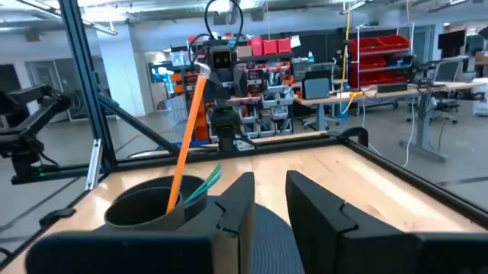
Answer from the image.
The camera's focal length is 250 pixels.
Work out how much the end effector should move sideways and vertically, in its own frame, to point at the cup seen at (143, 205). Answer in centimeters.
12.9cm to the left, 12.0cm down
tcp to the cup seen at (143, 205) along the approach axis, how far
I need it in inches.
5.8in
